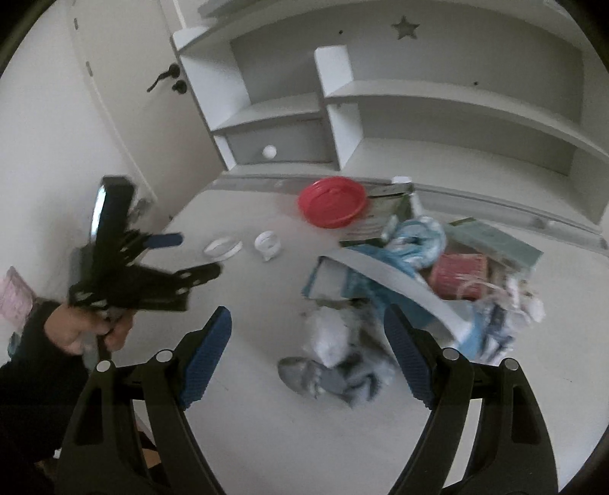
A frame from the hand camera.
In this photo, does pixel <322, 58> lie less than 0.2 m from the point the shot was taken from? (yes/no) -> No.
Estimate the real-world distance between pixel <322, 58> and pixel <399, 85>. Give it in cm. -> 12.4 cm.
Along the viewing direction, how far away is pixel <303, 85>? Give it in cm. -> 40.1 cm.
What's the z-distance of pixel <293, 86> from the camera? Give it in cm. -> 40.9 cm.
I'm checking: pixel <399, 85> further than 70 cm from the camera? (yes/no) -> No.
